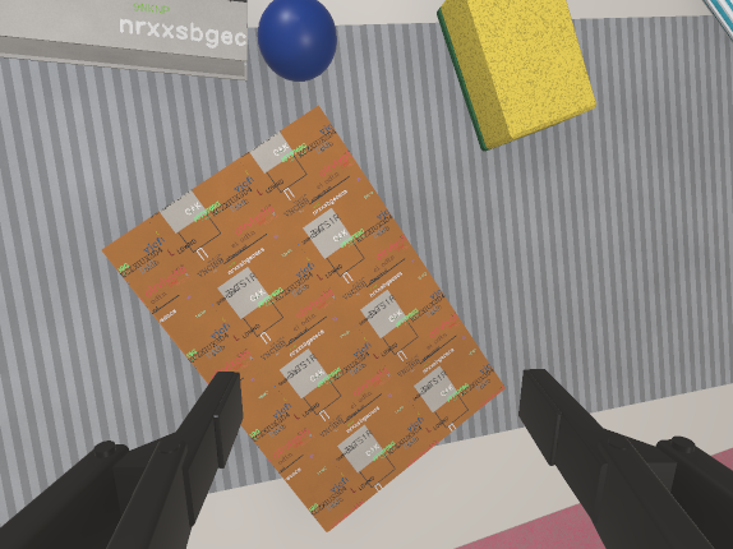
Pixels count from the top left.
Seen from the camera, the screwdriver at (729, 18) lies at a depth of 342 mm.
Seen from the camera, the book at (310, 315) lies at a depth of 271 mm.
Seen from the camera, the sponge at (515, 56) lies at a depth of 274 mm.
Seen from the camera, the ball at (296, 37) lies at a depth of 242 mm.
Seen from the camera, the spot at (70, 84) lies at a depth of 255 mm.
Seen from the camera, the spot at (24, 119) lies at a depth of 250 mm.
